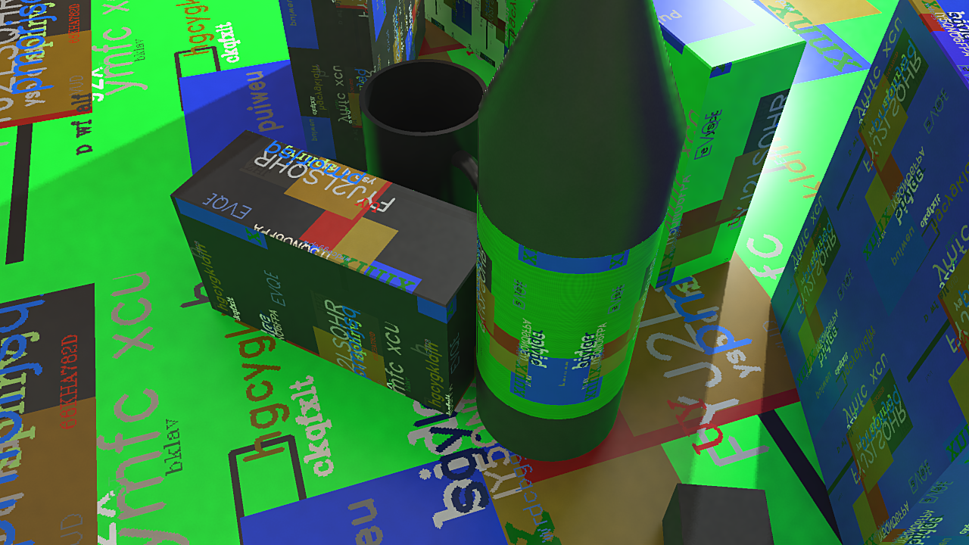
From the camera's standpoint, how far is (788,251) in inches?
19.93

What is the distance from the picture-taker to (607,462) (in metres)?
0.405

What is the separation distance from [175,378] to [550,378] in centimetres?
21.5

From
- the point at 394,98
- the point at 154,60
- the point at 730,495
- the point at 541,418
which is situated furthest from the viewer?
the point at 154,60

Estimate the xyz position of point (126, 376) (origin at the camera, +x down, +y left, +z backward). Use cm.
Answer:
(5.7, 19.5, -43.7)

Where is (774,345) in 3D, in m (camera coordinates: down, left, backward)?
(0.042, -0.165, -0.456)

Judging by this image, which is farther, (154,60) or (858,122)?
(154,60)

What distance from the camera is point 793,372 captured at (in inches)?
17.31

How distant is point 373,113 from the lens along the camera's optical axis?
0.465 m

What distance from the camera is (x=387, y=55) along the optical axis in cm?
53.0

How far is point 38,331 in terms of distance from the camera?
1.497 ft

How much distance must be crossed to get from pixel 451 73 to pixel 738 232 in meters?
0.195

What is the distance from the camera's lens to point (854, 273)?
1.213 feet

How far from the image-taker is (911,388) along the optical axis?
319mm

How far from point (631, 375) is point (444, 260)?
0.136 meters

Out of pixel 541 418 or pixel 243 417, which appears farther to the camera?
pixel 243 417

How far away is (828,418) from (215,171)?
333 millimetres
